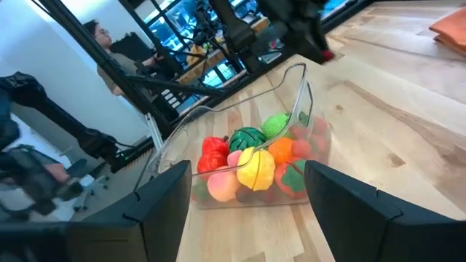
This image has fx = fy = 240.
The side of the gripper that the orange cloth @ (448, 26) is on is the right.
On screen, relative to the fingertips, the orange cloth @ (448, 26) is higher.
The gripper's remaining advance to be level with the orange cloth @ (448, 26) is 26.9 cm.
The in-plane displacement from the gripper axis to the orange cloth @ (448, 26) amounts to 29.5 cm right and 7.7 cm up.
